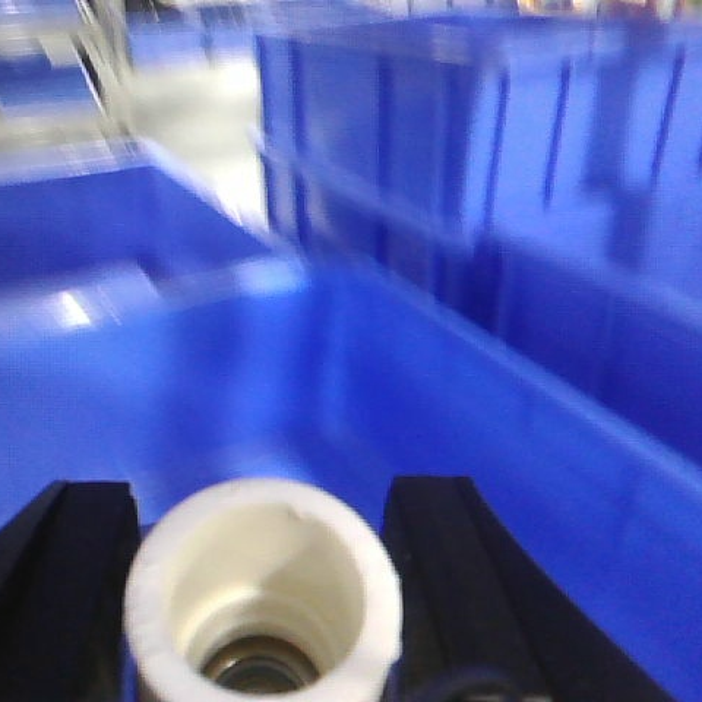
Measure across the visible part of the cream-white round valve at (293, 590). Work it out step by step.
Physical span: about 3.5 cm
Endpoints: (126, 590), (398, 590)
Span in pixels = 398 - 126 = 272 px
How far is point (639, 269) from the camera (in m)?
0.679
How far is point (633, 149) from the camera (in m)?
0.681
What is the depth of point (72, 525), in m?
0.101
